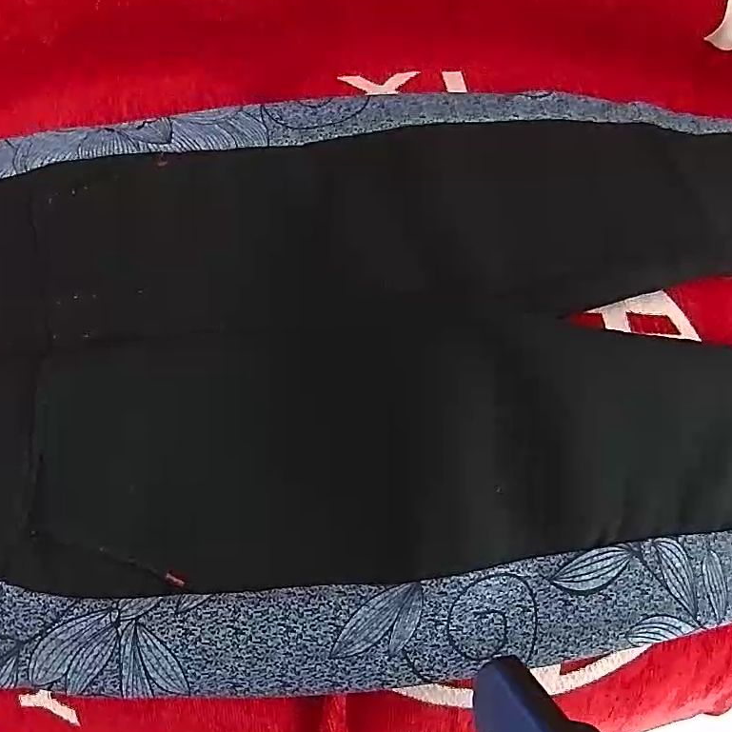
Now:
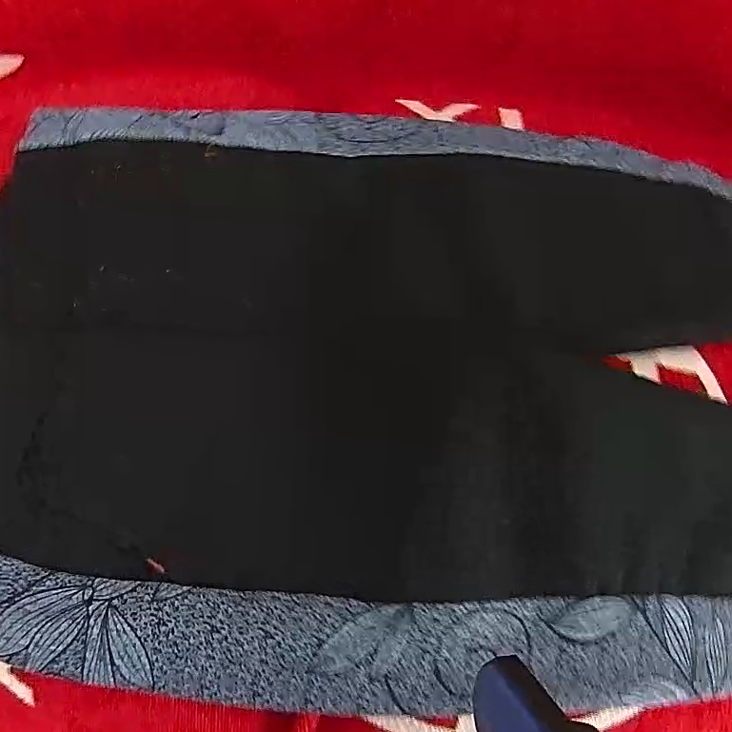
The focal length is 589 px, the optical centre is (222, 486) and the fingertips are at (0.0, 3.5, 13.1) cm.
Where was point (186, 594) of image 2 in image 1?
[207, 602]
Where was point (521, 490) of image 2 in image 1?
[508, 459]
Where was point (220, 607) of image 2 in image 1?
[240, 610]
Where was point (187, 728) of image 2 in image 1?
[226, 724]
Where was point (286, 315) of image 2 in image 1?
[259, 318]
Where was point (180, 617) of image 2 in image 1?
[204, 624]
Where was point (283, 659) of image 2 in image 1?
[306, 649]
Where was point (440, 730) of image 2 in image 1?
[461, 691]
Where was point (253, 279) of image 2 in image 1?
[222, 286]
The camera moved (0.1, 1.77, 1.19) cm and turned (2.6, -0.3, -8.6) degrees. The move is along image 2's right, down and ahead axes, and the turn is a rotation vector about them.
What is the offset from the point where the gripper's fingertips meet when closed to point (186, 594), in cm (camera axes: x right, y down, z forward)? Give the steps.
Same point in image 1: (207, 602)
Lens distortion: small
With the camera's turn undone = (207, 602) rotated by (-2.6, 0.3, 8.6) degrees = (191, 627)
Shift in y = 627 - 594 = 33 px
Pixels from centre = 627 - 486 = 141 px
Depth = (focal length · move down - pixels from centre · move ahead) / shift = (589 · 1.77 - 141 · 1.19) / 33 = (1042.53 - 167.79) / 33 = 874.74 / 33 = 26.5 cm
Right of the camera = (x - centre x) · depth / focal length = (186 - 222) · 26.5 / 589 = -1.6 cm
Down from the camera = (y - centre y) · depth / focal length = (594 - 486) · 26.5 / 589 = 4.9 cm
From the fingertips = (right, down, depth) - fingertips = (-1.6, 4.9, 26.5) - (0.0, 3.5, 13.1) = (-1.6, 1.4, 13.4) cm
Would closing now pinch that exact spot? no
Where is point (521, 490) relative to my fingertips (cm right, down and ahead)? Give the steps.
Same point in image 1: (508, 459)
Lens distortion: noticeable, but triangulation still works here
With the camera's turn undone = (508, 459) rotated by (-2.6, 0.3, 8.6) degrees = (511, 529)
Shift in y = 529 - 490 = 39 px
Pixels from centre = 529 - 486 = 43 px
Depth = (focal length · move down - pixels from centre · move ahead) / shift = (589 · 1.77 - 43 · 1.19) / 39 = (1042.53 - 51.17) / 39 = 991.36 / 39 = 25.4 cm
Right of the camera ≈ 14.2 cm
Down from the camera ≈ 0.2 cm
From the fingertips = (right, down, depth) - fingertips = (14.2, 0.2, 25.4) - (0.0, 3.5, 13.1) = (14.2, -3.3, 12.3) cm
Would closing now pinch that exact spot? no
